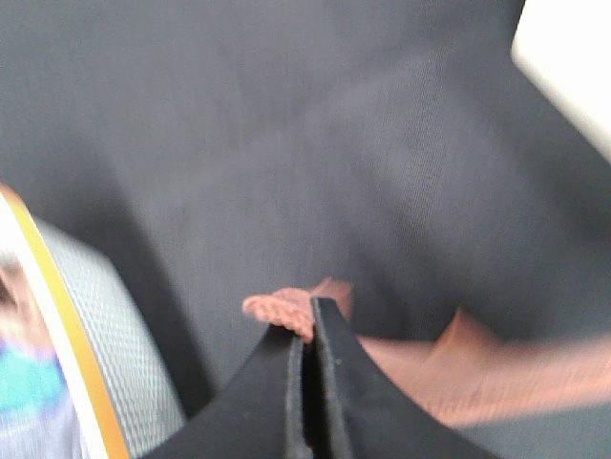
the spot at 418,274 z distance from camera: 36 cm
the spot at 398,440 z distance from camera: 6 cm
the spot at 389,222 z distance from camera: 37 cm
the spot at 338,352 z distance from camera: 9 cm
